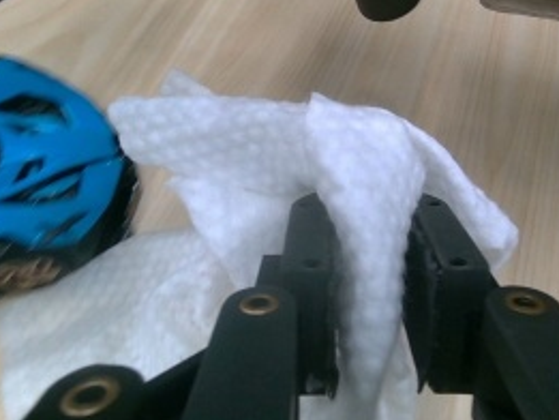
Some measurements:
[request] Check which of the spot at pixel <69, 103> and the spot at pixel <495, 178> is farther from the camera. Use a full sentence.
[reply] Measured from the camera, the farther of the spot at pixel <69, 103> and the spot at pixel <495, 178> is the spot at pixel <495, 178>.
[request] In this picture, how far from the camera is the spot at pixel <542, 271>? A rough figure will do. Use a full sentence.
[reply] From the viewpoint of this photo, the spot at pixel <542, 271> is 6 inches away.
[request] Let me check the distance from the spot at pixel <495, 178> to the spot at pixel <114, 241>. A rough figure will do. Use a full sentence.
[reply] The real-world distance between the spot at pixel <495, 178> and the spot at pixel <114, 241> is approximately 6 inches.
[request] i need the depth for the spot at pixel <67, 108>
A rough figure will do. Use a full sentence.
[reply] From the lens, the spot at pixel <67, 108> is about 6 inches away.
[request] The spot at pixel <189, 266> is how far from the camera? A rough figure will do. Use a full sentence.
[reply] Judging by eye, the spot at pixel <189, 266> is 5 inches from the camera.
